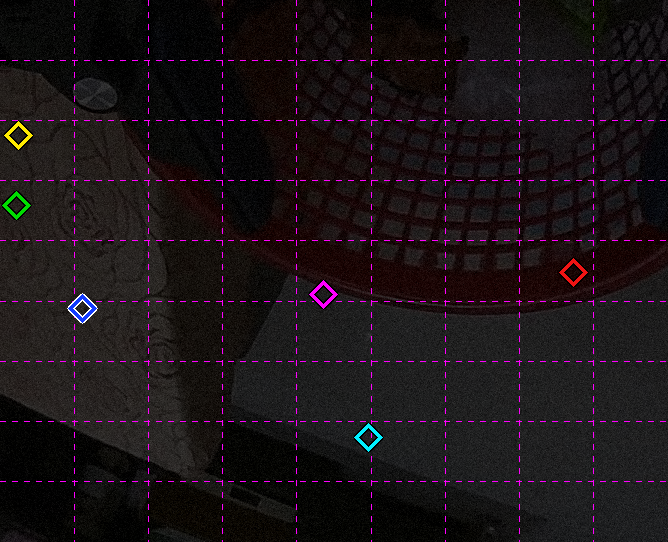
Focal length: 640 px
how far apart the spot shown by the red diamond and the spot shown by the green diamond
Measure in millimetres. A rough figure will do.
375
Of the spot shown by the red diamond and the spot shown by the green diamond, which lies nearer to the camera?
spot shown by the red diamond
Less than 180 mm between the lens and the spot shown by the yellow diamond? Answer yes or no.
no
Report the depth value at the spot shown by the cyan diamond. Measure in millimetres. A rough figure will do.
1375
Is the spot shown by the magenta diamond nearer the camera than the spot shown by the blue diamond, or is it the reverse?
spot shown by the blue diamond
